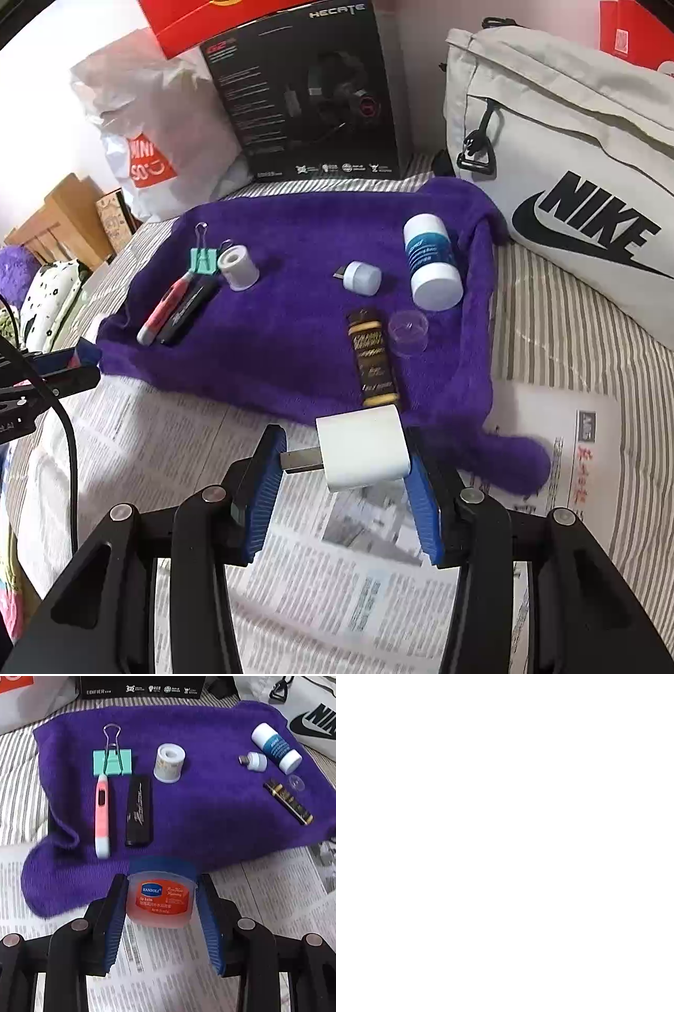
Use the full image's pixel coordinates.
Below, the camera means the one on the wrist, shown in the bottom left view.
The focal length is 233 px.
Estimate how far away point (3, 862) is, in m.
0.176
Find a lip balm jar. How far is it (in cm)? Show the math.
Position in the image: (160, 897)
Opposite edges: (159, 927), (164, 857)
Span in pixels = sqrt((164 - 159)^2 + (927 - 857)^2) = 70 px
Real span: about 3.4 cm
Depth = focal length * real span / span in pixels = 233 * 3.4 / 70 = 11.3 cm
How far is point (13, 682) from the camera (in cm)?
19.7
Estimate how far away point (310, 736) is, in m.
0.327
